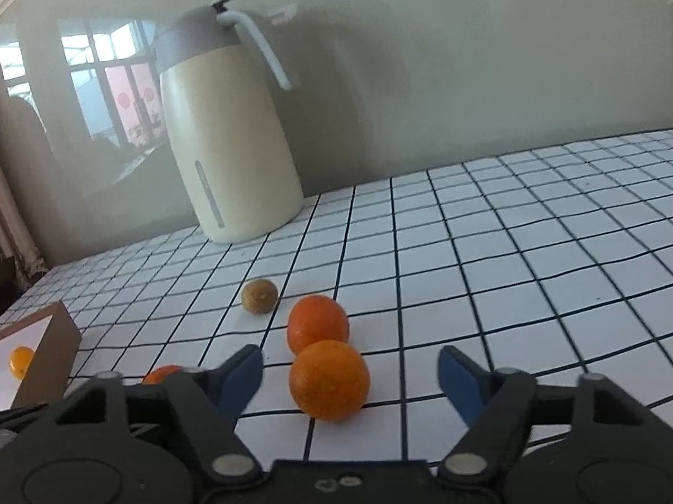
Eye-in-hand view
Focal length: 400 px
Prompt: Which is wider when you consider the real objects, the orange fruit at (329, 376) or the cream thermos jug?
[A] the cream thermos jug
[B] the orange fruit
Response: A

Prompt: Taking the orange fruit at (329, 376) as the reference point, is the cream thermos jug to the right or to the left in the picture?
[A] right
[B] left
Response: B

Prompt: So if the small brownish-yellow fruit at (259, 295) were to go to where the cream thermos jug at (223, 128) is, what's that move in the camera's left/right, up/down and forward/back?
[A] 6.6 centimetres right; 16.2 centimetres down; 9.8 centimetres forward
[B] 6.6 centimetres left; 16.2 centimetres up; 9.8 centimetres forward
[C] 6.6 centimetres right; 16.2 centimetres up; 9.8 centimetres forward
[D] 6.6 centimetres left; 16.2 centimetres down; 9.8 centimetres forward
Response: B

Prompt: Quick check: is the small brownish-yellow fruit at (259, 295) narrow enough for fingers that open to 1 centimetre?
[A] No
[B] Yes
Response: A

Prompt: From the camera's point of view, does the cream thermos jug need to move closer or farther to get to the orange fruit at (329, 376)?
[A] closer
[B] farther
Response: A

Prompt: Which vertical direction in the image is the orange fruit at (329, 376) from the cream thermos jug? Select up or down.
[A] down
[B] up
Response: A

